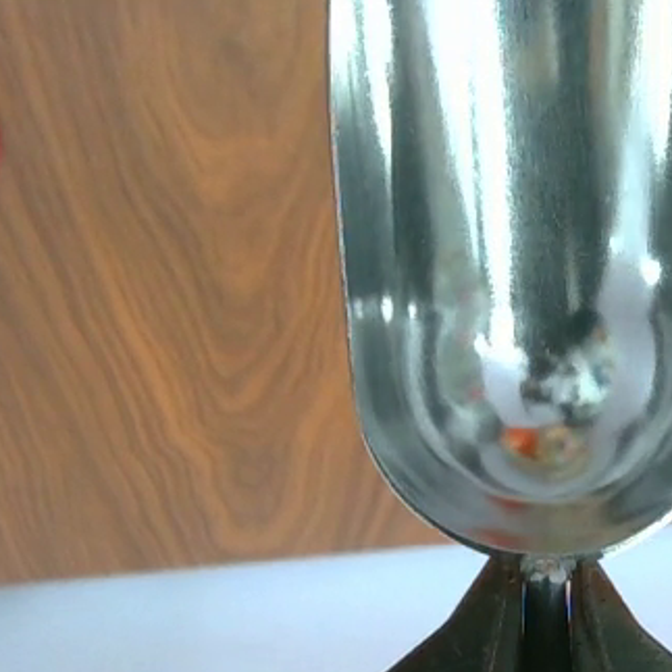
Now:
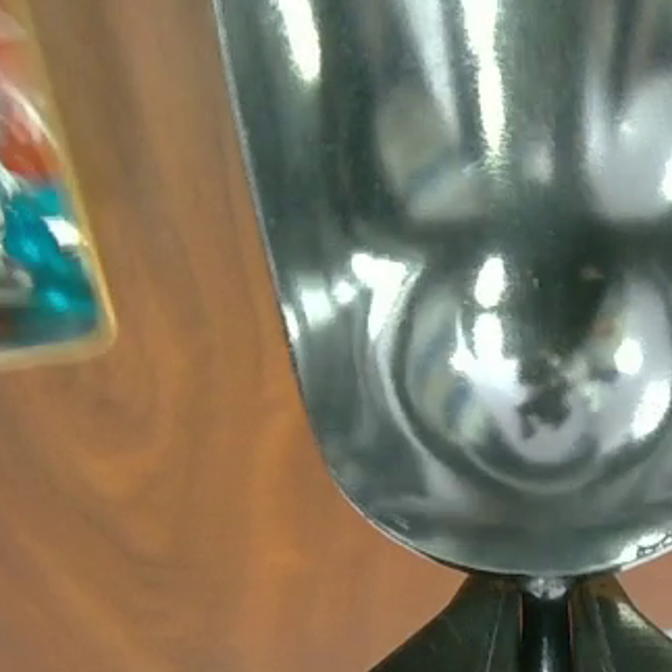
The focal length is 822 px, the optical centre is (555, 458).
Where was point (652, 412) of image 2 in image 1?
moved
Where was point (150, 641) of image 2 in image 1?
[208, 414]
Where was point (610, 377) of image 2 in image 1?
moved
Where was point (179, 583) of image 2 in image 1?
[256, 343]
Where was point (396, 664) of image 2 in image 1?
on the gripper
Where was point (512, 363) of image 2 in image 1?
moved
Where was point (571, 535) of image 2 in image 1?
moved
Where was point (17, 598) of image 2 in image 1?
[65, 321]
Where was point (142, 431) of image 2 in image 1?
[260, 105]
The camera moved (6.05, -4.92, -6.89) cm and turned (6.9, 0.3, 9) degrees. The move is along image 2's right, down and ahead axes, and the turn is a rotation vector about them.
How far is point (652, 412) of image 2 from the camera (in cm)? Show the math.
Same point in image 1: it moved, so can't triangulate
Depth by eye ~ 10.7 cm
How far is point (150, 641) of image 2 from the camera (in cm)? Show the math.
Same point in image 1: (208, 414)
Lens distortion: small
With the camera's turn undone = (208, 414) rotated by (-6.9, -0.3, -9) degrees = (206, 568)
Disparity in y = 568 - 641 = -73 px
Pixels from centre = 568 - 458 = 110 px
Depth = (focal length * move down - pixels from centre * move ahead) / disparity = (822 * (-4.92) - 110 * (-6.89)) / (-73) = (-4044.24 - (-757.9)) / (-73) = -3286.34 / (-73) = 45.0 cm
